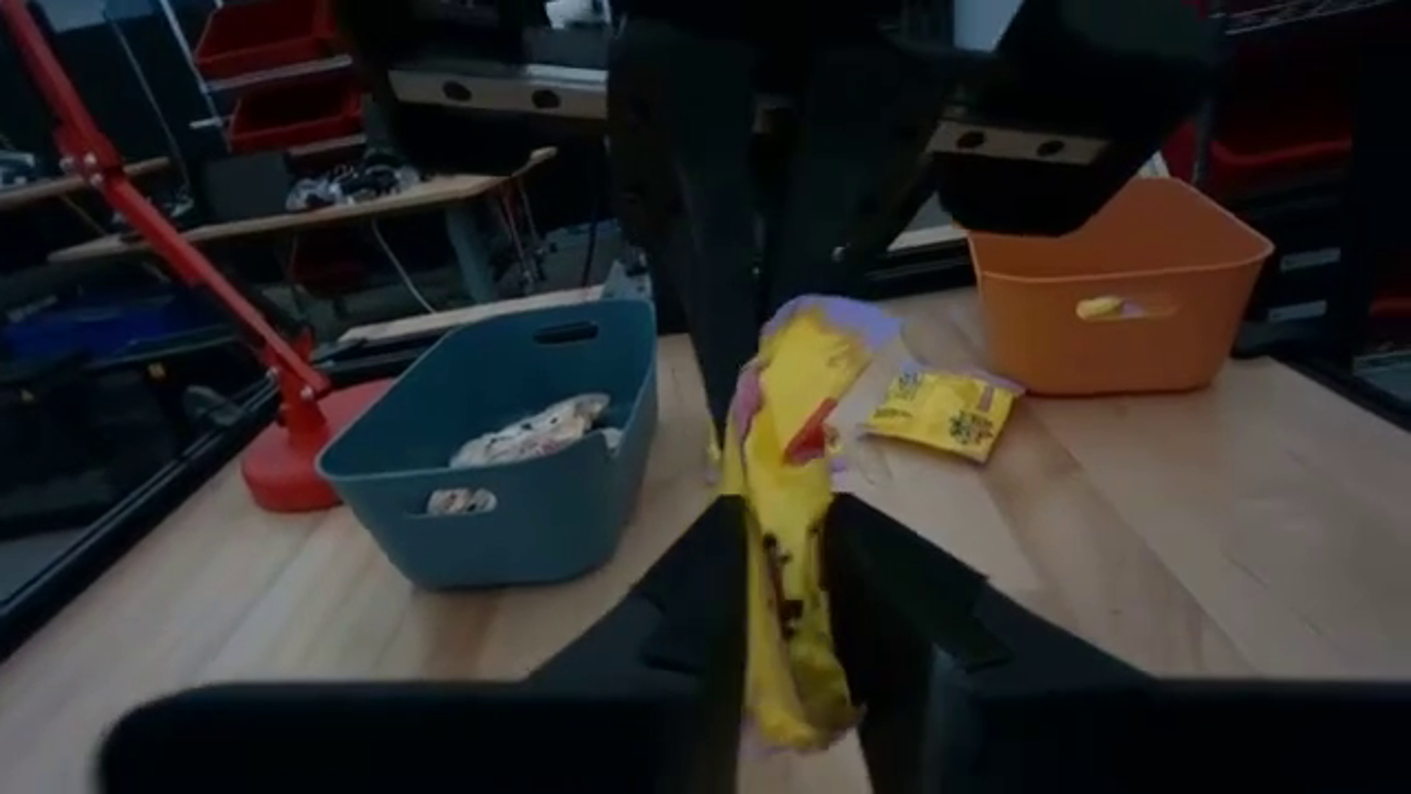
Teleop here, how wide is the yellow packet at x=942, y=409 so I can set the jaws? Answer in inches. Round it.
3 in
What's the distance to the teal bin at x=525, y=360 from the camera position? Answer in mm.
495 mm
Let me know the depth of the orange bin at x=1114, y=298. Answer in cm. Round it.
38 cm
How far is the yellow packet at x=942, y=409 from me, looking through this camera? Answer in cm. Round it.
41 cm
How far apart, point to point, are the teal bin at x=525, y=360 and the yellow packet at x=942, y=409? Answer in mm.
276 mm
